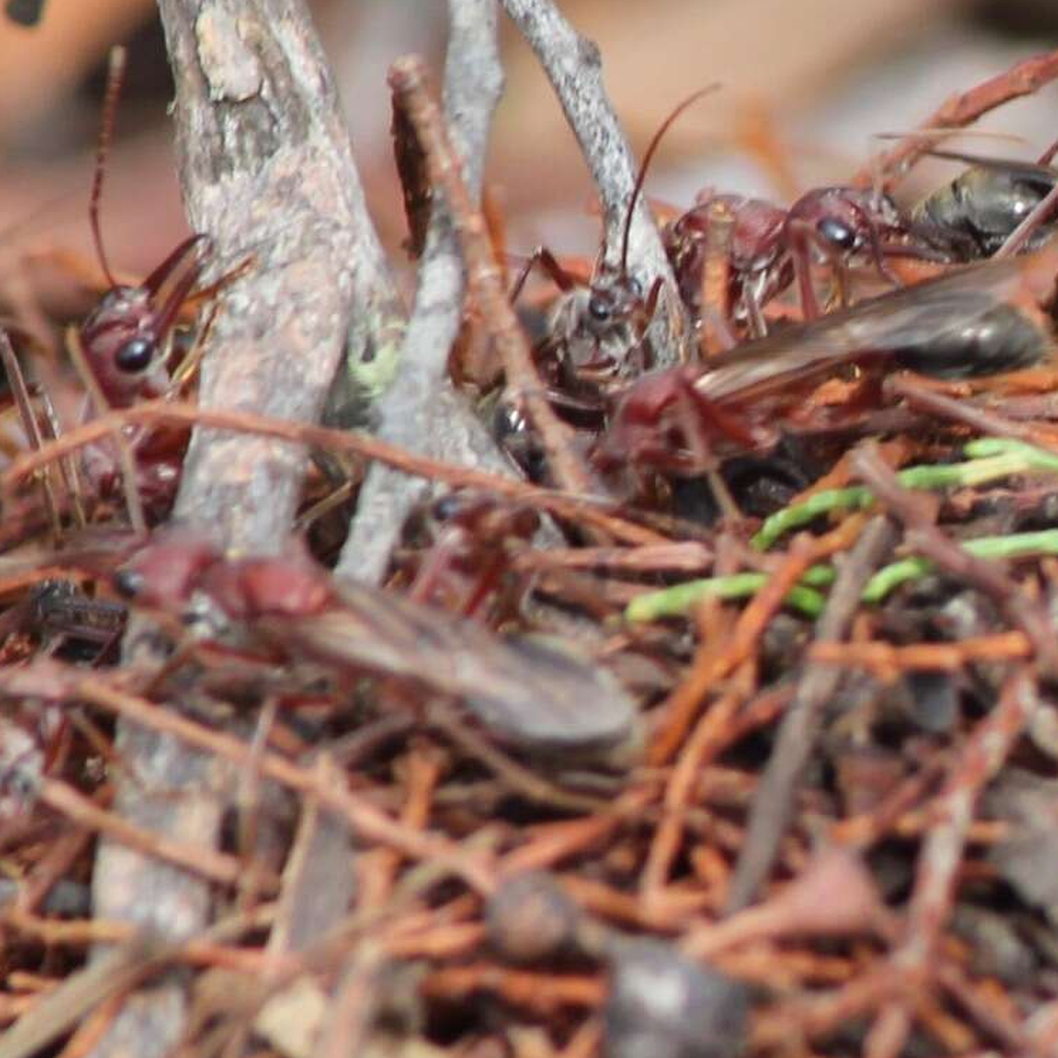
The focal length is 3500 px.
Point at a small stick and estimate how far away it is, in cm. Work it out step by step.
Pixel: (485, 270)
Edges: (401, 60), (576, 489)
Span in the image = √((576 - 401)² + (489 - 60)²) = 463 px
Physical span ≈ 1.6 cm
Depth = focal length × physical span / span in the image = 3500 × 1.6 / 463 = 12.1 cm
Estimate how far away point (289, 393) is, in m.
0.12
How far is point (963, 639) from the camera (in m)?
0.12
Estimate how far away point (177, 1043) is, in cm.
10.8
